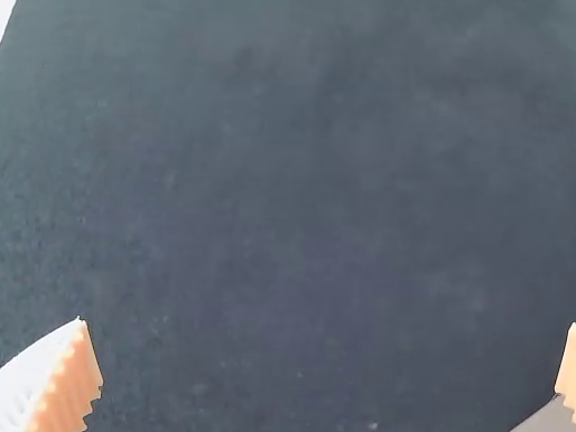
**Depth of pixel x=132, y=47 from the viewer?**
around 52.8 centimeters

**what is distance of pixel x=19, y=228 to the camera**
around 40.7 centimeters

**Estimate the camera's range to pixel x=221, y=27.**
around 55.5 centimeters

**Depth to pixel x=158, y=198, please.**
around 43.4 centimeters

**How far is pixel x=215, y=165 located from pixel x=117, y=289?**
around 12.4 centimeters

**Depth to pixel x=505, y=237, please.**
around 44.6 centimeters

**How far is pixel x=505, y=237 from pixel x=221, y=27?**
around 31.9 centimeters

**Does pixel x=117, y=289 fall at a range of less than 60 centimeters from the camera?**
yep

